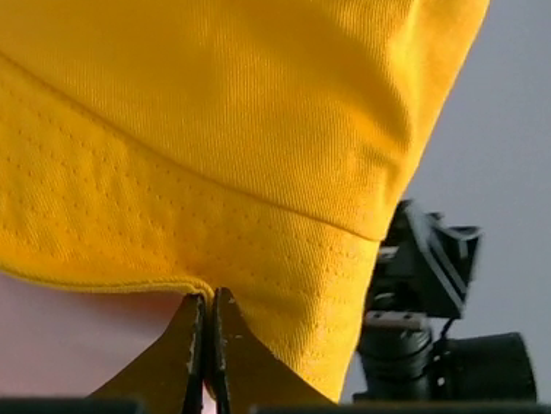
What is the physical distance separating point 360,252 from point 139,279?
6.0cm

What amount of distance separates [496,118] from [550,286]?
224 mm

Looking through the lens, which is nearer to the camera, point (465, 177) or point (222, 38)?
point (222, 38)

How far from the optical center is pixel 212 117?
0.151 meters

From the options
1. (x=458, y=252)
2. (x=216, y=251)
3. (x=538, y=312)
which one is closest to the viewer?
(x=216, y=251)

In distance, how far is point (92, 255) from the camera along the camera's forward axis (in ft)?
0.478

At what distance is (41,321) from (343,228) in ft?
0.297

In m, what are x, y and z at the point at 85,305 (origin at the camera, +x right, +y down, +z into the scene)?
(-0.054, 0.028, 0.156)

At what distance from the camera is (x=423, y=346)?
43.2cm

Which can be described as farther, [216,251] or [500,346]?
[500,346]

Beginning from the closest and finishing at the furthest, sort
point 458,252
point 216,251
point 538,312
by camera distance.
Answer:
1. point 216,251
2. point 458,252
3. point 538,312

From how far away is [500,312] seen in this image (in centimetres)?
75.1

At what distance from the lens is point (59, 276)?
142 millimetres

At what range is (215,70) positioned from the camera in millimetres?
154

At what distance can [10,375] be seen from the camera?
0.163 m

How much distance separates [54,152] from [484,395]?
0.384m

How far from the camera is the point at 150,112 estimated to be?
15.0cm

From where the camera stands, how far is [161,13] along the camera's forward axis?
0.155 meters

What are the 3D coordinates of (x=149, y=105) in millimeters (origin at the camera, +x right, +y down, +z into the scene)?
(-34, -27, 151)

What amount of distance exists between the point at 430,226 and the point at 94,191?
0.298 meters

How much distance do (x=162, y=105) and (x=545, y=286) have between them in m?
0.708

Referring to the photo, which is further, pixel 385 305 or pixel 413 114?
pixel 385 305

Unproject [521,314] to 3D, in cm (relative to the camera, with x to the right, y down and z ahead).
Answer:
(30.7, 13.6, 74.5)
